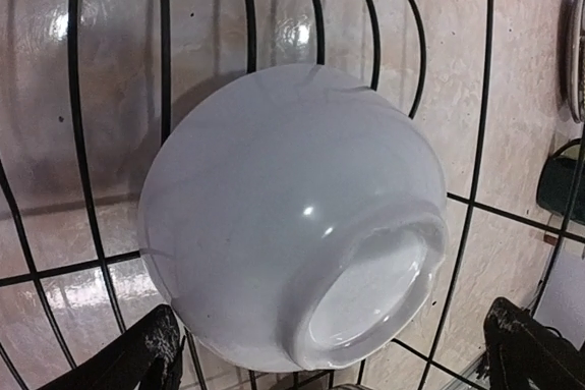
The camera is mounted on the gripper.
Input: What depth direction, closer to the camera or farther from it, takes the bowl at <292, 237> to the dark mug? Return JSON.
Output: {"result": "farther"}
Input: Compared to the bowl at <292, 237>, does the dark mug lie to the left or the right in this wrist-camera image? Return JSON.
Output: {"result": "right"}
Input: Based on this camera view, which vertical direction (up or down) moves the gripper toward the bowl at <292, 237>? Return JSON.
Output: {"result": "up"}
